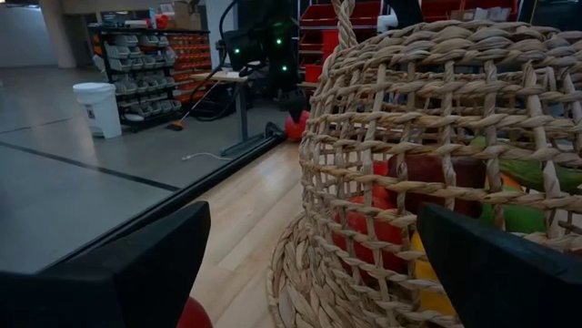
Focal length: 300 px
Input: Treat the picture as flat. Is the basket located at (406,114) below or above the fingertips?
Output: Above
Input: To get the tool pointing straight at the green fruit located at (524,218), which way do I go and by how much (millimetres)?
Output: Right: 123 mm, down: 31 mm
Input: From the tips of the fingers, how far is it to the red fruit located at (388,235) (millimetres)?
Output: Approximately 115 mm
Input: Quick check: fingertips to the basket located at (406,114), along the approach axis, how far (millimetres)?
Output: Approximately 94 mm
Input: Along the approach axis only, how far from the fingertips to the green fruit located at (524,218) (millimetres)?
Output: Approximately 52 mm
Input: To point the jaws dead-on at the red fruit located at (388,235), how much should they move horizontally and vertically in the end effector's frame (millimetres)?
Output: Right: 56 mm, down: 61 mm
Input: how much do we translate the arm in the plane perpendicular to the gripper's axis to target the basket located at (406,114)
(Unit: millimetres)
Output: Right: 63 mm, up: 21 mm
